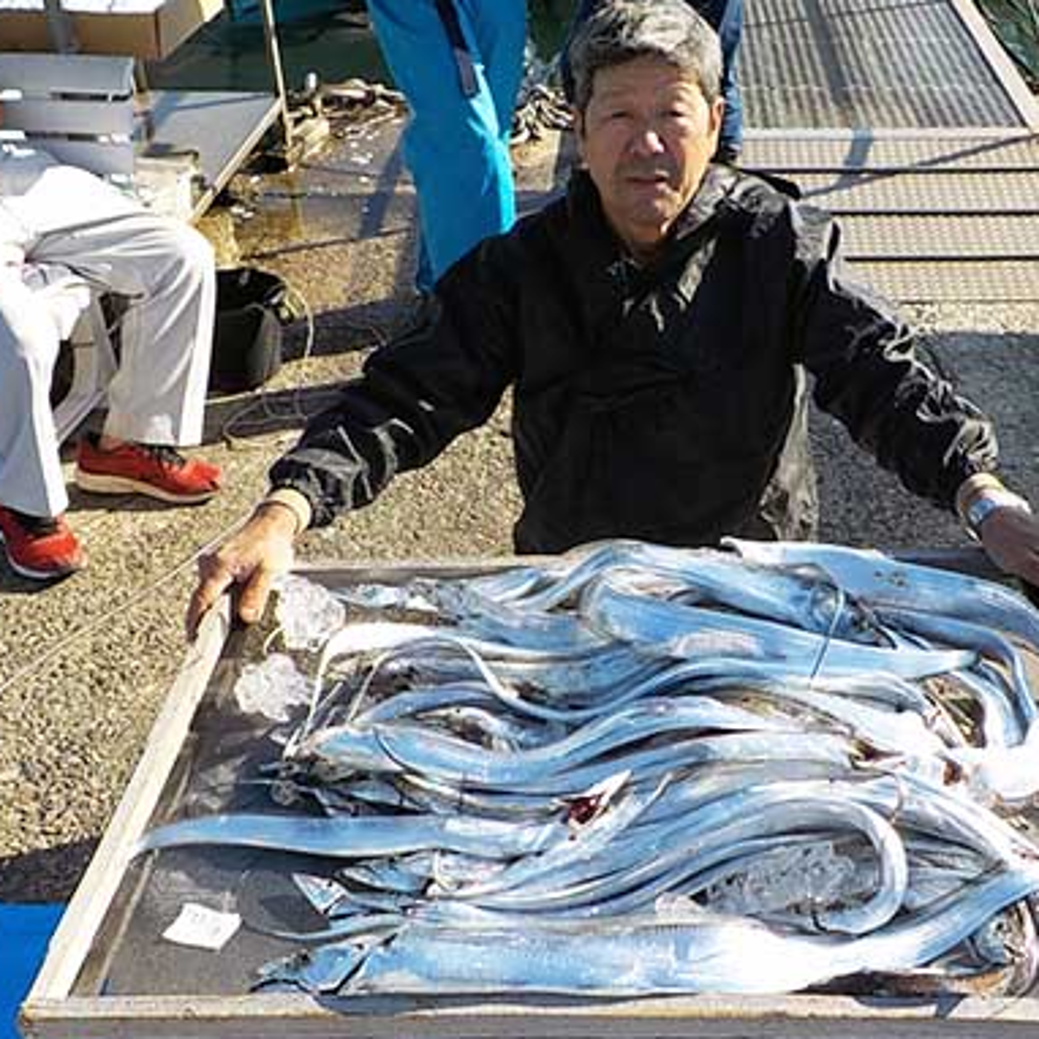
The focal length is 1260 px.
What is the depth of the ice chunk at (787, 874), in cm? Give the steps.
Edge pixels: (704, 894), (869, 869)
Actual size ≈ 21.6 cm
Apparent size = √((869 - 704)² + (894 - 869)²) = 167 px
Depth = focal length × actual size / apparent size = 1260 × 21.6 / 167 = 163.0 cm
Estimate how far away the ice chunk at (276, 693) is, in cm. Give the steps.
Edge pixels: (232, 689), (310, 689)
Actual size ≈ 12.7 cm
Apparent size = 310 - 232 = 78 px
Depth = focal length × actual size / apparent size = 1260 × 12.7 / 78 = 205.2 cm
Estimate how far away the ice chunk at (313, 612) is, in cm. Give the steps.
Edge pixels: (296, 573), (296, 650)
Actual size ≈ 13.4 cm
Apparent size = 650 - 573 = 77 px
Depth = focal length × actual size / apparent size = 1260 × 13.4 / 77 = 219.3 cm
